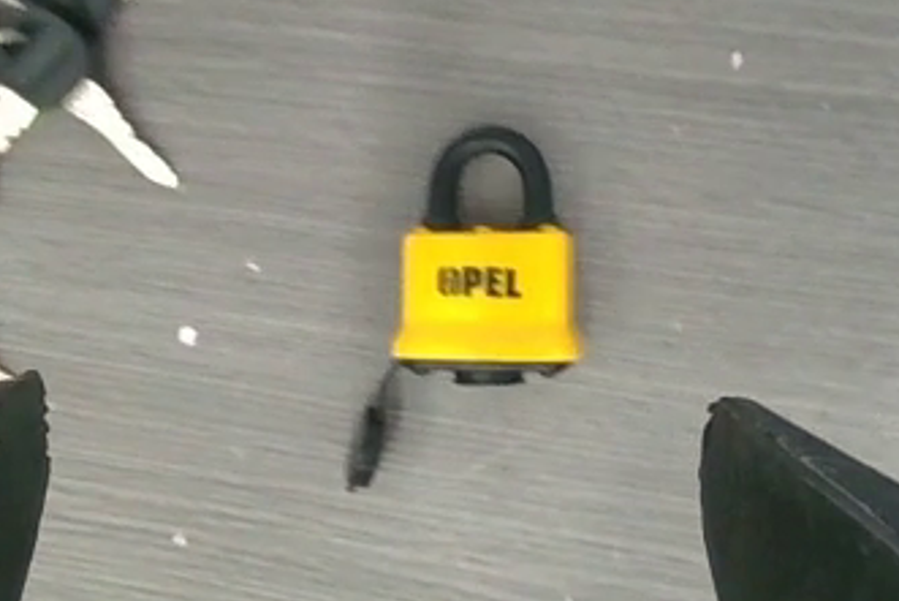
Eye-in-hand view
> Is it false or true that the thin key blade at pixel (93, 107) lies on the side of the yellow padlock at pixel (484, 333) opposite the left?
false
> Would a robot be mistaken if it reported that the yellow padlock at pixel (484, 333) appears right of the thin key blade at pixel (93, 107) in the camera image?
no
